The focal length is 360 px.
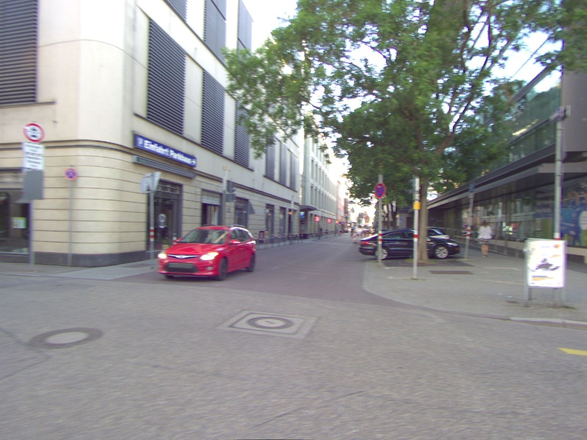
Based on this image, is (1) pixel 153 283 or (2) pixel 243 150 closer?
(1) pixel 153 283

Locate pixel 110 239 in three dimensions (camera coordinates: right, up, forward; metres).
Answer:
(-6.67, -0.70, 12.77)

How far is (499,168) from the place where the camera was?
68.9ft

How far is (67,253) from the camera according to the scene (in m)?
12.3

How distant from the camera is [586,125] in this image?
14.5 m

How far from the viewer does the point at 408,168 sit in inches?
535

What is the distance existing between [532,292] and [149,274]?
31.1 ft

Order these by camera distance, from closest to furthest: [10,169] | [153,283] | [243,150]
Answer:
1. [153,283]
2. [10,169]
3. [243,150]

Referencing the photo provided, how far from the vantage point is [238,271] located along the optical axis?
37.4 ft

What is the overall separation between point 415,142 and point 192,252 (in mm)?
10934

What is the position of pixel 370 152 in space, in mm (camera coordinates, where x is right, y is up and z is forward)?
(3048, 2565, 14582)

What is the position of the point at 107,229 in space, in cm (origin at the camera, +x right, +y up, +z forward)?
(-672, -34, 1268)

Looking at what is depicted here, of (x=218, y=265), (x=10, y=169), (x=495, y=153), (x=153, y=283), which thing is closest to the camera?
(x=153, y=283)

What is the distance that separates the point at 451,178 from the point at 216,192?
1314cm

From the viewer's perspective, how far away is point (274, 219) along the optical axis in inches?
1386

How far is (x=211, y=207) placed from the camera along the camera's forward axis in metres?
22.1

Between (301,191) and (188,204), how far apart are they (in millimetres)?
36396

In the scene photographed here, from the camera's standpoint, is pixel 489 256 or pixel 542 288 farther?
pixel 489 256

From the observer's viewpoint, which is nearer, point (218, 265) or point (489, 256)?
point (218, 265)

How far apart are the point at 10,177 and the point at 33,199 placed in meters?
1.56

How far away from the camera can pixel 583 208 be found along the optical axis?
1492 centimetres

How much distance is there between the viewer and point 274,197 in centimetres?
3526

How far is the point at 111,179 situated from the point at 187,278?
19.4 feet
